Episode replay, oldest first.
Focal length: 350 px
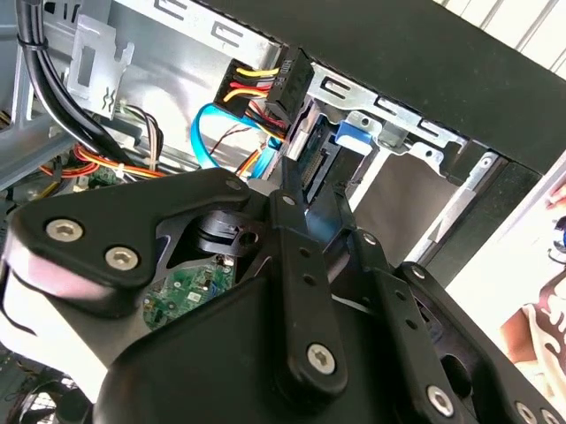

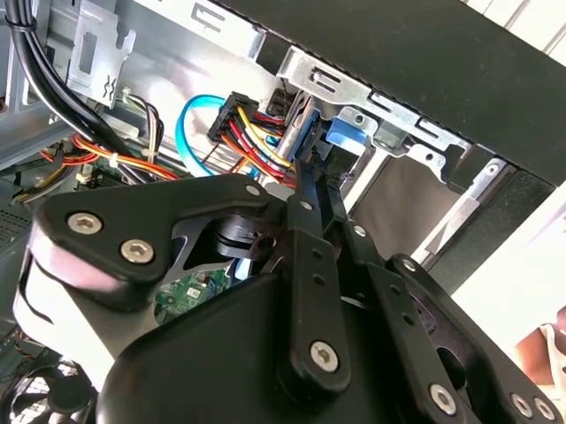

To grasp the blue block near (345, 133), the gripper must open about 1cm.
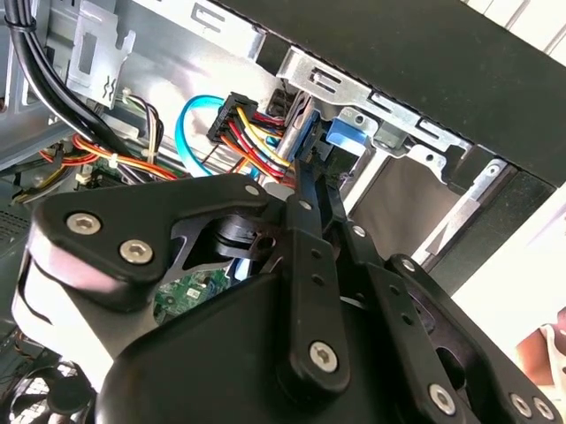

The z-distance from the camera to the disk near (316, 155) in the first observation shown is 18cm.
